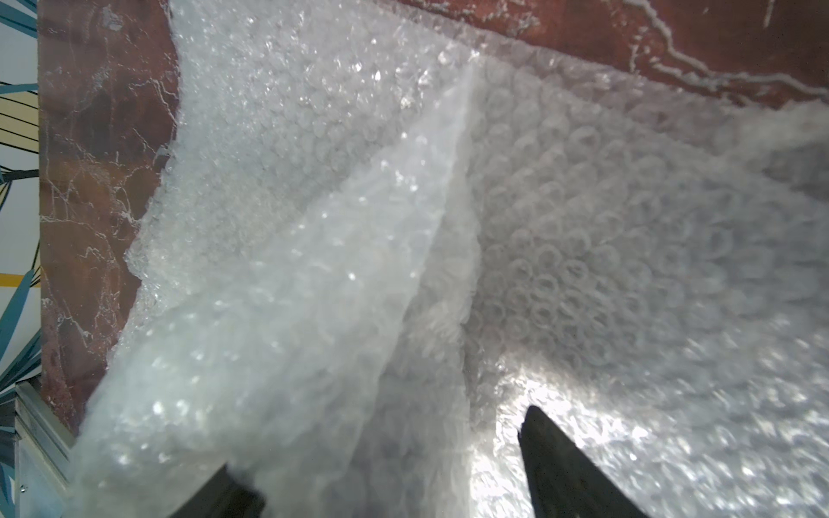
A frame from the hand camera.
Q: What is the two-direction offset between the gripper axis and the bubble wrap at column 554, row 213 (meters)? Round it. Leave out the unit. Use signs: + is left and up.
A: (-0.06, 0.05)
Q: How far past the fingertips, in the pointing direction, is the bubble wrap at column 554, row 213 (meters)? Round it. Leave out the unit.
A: 0.05
